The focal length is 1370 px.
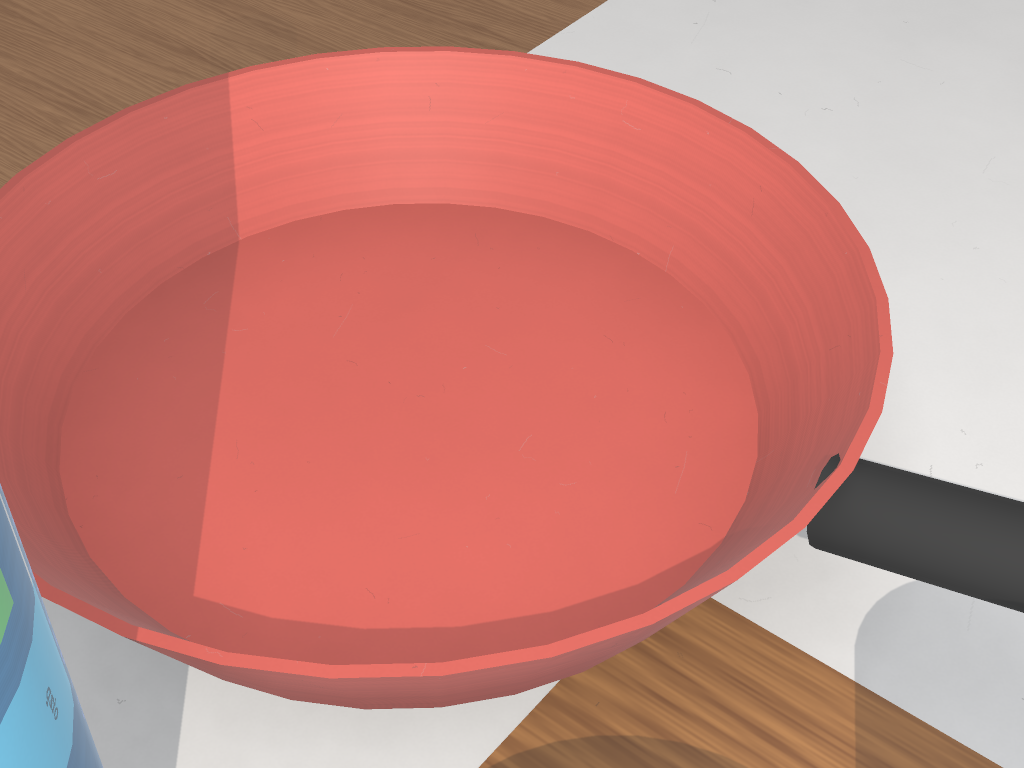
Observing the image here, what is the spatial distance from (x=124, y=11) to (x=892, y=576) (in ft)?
6.045

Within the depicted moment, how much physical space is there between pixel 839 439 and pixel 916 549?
0.036 m

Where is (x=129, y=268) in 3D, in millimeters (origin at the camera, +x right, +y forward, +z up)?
(-112, 400, 34)

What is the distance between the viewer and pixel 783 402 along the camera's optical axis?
0.356 meters

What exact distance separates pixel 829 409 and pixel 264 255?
0.182 metres

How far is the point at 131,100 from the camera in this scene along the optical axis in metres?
1.775

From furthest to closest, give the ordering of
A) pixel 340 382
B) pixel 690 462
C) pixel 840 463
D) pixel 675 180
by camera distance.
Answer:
pixel 675 180 > pixel 340 382 > pixel 690 462 > pixel 840 463

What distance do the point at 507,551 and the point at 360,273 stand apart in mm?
118

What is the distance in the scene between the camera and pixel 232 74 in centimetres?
41.9

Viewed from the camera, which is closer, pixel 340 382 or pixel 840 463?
pixel 840 463

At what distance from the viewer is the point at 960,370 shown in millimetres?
387

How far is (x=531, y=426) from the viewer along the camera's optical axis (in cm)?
36.3

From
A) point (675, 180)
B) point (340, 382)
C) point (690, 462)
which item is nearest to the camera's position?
point (690, 462)

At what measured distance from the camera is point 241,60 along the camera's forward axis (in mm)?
1853

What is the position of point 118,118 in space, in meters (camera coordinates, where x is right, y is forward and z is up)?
(-0.115, 0.400, 0.078)

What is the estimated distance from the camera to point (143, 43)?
188.7 cm

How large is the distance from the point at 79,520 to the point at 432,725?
0.106 meters

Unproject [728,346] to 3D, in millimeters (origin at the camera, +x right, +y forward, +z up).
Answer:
(61, 387, 11)

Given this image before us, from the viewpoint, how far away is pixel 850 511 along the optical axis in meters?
0.290

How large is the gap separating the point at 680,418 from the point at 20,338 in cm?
17.6

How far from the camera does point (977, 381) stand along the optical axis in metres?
0.383

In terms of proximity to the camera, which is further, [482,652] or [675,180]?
[675,180]
